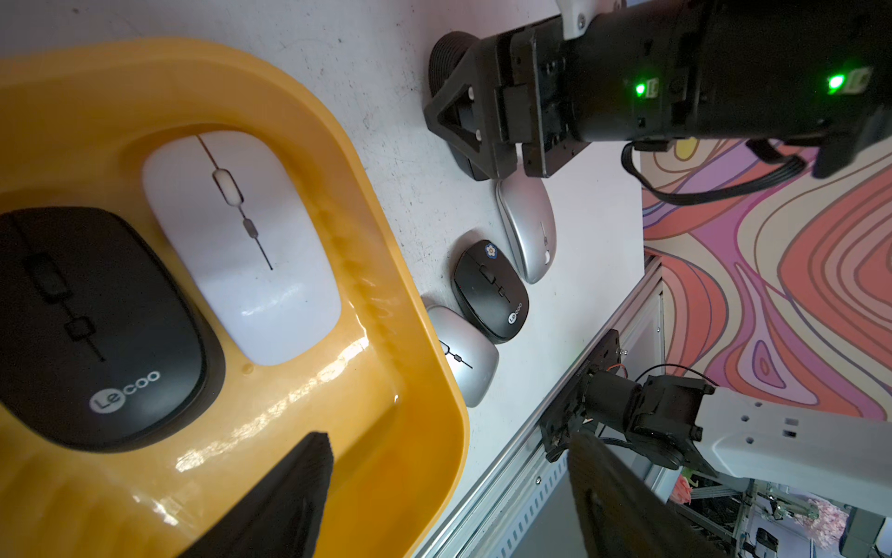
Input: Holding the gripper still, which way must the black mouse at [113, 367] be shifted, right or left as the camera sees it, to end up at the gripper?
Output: right
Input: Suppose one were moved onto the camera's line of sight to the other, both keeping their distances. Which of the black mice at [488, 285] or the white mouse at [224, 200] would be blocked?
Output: the black mice
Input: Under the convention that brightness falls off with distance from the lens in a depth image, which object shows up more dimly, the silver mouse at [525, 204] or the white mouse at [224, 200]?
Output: the silver mouse
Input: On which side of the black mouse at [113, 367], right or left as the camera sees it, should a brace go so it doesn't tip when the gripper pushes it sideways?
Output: left
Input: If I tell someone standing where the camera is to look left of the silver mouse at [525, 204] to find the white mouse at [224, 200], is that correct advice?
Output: yes
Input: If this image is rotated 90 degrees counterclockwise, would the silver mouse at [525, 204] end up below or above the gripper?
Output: above
